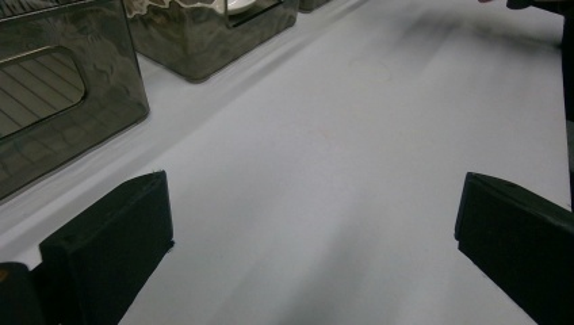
Which is the closer of the two, the spot at (260, 249) or the spot at (305, 20)? Use a full sentence.
Of the spot at (260, 249) and the spot at (305, 20), the one in front from the camera's view is the spot at (260, 249).
Estimate, in the real 3D scene, the distance from the spot at (305, 20) to the spot at (207, 198). (Unit: millimeters) Use a full sentence.
The segment joining the spot at (305, 20) and the spot at (207, 198) has a length of 239 mm.
Depth-wise, the spot at (207, 198) or the spot at (540, 243): which comes first? Use a full sentence.
Depth-wise, of the spot at (207, 198) and the spot at (540, 243), the nearer is the spot at (540, 243).
the depth at the spot at (199, 240) in millimeters? Use a full sentence.
The spot at (199, 240) appears at a camera distance of 148 mm.
Which one is farther, camera-wise: the spot at (363, 218) or the spot at (252, 266)? Use a full sentence.
Of the spot at (363, 218) and the spot at (252, 266), the camera is farther from the spot at (363, 218).
